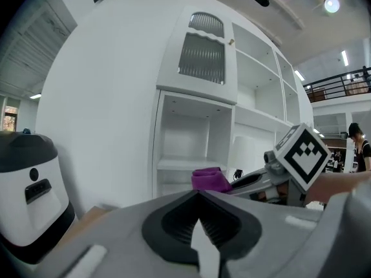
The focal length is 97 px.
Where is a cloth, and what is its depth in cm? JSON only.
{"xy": [208, 178], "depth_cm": 17.4}
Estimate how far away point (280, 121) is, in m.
0.451
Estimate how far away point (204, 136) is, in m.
0.587
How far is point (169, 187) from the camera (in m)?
0.520
